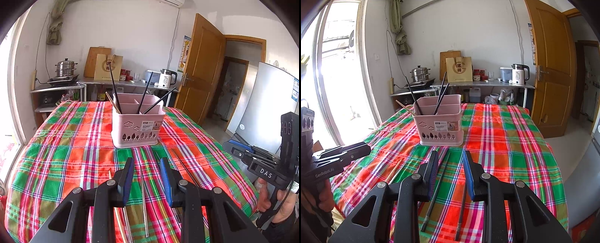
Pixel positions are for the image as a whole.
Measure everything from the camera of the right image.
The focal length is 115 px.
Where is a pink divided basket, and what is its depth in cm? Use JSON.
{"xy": [440, 125], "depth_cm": 33.8}
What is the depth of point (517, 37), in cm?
103.5
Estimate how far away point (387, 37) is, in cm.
110.5
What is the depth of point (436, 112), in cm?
35.9
